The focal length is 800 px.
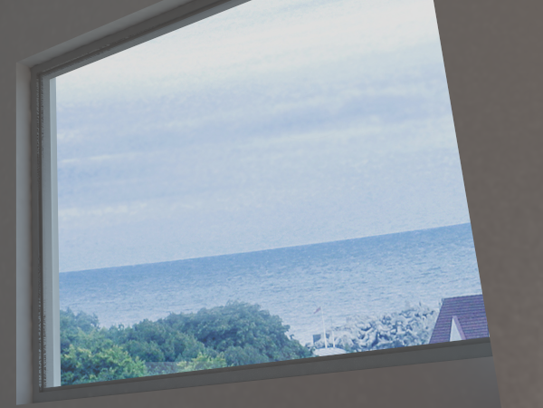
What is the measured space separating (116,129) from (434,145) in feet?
5.55

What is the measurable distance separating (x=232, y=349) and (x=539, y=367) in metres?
1.39

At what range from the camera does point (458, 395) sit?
2.79m

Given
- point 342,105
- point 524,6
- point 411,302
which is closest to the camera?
point 524,6

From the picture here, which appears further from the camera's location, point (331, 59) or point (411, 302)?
point (331, 59)

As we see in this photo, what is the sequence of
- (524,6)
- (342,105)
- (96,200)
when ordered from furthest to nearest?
1. (96,200)
2. (342,105)
3. (524,6)

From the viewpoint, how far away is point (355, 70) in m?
3.34

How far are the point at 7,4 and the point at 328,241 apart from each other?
2435 millimetres

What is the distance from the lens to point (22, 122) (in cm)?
428

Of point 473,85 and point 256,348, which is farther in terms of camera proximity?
point 256,348

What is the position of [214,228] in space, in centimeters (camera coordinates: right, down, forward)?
(-25, 11, 360)

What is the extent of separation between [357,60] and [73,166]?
165cm

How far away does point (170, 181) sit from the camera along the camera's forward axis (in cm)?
378

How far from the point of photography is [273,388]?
3.17m

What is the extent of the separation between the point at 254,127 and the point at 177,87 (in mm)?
518

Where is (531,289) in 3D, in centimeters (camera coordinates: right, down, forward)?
(80, 26, 252)

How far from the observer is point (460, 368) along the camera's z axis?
2799 mm

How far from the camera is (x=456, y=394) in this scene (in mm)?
2794

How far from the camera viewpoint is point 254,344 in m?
3.40

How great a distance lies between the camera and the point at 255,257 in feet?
11.4

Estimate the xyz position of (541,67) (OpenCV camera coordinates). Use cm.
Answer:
(87, -44, 259)

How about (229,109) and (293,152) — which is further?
(229,109)

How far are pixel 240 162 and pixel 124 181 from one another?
688 millimetres
